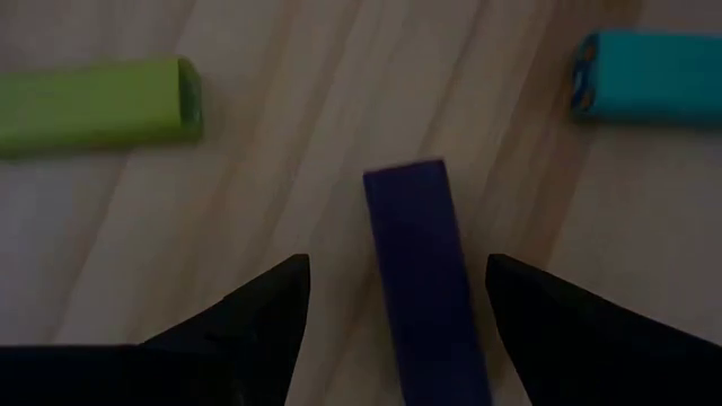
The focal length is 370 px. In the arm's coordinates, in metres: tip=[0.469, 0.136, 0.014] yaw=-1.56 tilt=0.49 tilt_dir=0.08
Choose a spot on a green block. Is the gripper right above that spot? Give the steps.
Green block: at (121, 105)
Where the gripper would land: (397, 269)
Error right in the image: about -0.082 m
Error up in the image: about 0.049 m
Image right, in the arm's axes = (cos(yaw), sin(yaw)) = (cos(-1.56), sin(-1.56)) = (0.011, -1.000)
Image up, in the arm's axes = (-sin(yaw), cos(yaw)) = (1.000, 0.011)
Move = error right * image right + error up * image up = -0.082 * (0.011, -1.000) + 0.049 * (1.000, 0.011) = (0.048, 0.083) m
New position = tip + move = (0.469, 0.136) + (0.048, 0.083) = (0.517, 0.219) m
Distance to move = sqrt(0.048^2 + 0.083^2) = 0.096 m
Lined up (within 0.02 m)? 0.096 >= 0.02, so no
